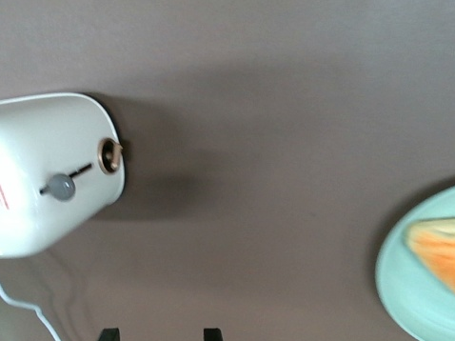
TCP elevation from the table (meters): 0.266
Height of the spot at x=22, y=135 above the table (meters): 0.136
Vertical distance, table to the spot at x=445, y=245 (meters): 0.033
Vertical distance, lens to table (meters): 0.373
